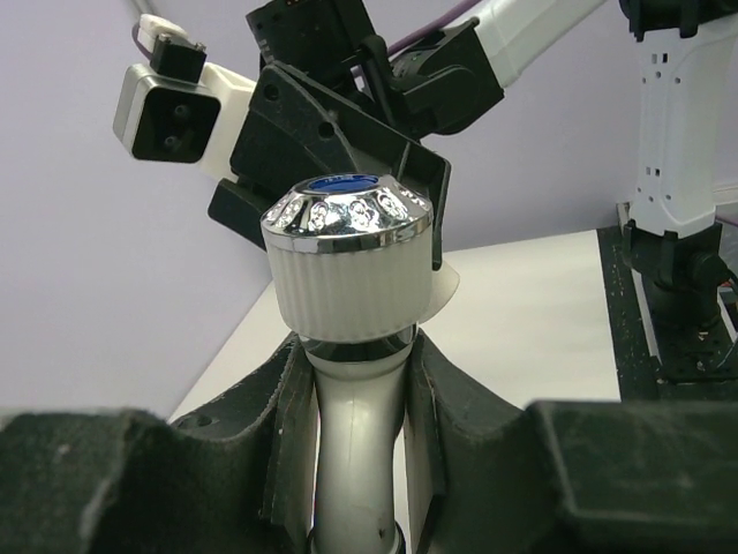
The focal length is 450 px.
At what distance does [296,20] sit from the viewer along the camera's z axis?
25.8cm

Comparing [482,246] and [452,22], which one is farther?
[482,246]

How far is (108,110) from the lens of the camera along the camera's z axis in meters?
0.750

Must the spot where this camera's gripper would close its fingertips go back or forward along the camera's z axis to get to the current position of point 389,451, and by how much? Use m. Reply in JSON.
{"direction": "back", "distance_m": 0.040}

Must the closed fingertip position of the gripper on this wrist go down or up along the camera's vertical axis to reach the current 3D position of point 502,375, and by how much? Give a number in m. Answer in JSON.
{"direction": "down", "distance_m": 0.105}

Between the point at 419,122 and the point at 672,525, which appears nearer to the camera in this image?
the point at 672,525

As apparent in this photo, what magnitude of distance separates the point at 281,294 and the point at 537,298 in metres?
0.635

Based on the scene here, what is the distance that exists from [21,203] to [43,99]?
0.166 meters

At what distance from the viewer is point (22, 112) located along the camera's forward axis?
0.633 m

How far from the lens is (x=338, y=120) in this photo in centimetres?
21.4

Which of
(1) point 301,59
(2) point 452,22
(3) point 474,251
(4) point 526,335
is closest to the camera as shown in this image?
(1) point 301,59

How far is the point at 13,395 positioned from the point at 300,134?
0.610m

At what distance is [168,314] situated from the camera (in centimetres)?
80.6

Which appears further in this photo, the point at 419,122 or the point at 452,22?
the point at 452,22

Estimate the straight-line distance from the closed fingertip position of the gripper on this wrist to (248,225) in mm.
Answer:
110

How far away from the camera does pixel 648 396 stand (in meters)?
0.483

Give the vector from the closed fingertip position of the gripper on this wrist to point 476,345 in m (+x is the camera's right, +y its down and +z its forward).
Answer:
(0.154, 0.075, 0.492)

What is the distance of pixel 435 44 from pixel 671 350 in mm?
433

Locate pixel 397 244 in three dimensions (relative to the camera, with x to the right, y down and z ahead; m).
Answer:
(0.005, -0.007, 0.089)

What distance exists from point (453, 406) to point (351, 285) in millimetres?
30

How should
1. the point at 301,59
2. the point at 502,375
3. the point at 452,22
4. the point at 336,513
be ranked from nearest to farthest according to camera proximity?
1. the point at 336,513
2. the point at 301,59
3. the point at 452,22
4. the point at 502,375

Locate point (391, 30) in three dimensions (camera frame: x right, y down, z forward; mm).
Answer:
(34, -398, 718)

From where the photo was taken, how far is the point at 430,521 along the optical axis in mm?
77

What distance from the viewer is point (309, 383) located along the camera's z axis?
105mm

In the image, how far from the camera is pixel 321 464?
108 mm

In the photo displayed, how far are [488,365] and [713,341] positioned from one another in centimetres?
25.1

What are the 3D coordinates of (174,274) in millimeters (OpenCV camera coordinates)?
(-360, -10, 830)
